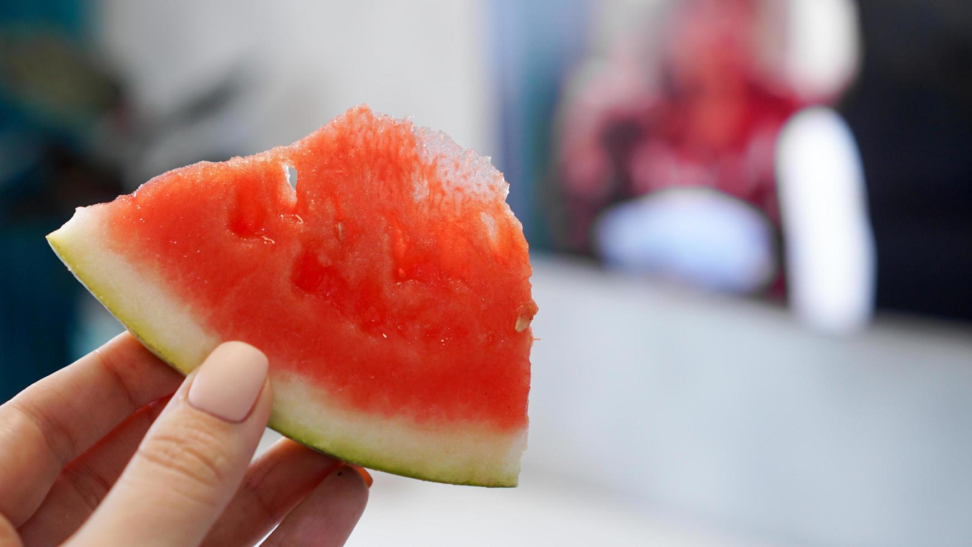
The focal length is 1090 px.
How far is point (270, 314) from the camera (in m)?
0.213
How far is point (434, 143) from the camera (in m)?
0.221
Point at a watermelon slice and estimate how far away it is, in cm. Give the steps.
Pixel: (339, 288)
Edges: (82, 207), (526, 363)
Size in the image = √((526 − 82)² + (363 − 207)²) = 471 px
True size ≈ 9.4 cm
Distance = focal length × true size / size in the image = 1090 × 9.4 / 471 = 21.8 cm
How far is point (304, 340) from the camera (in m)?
0.214
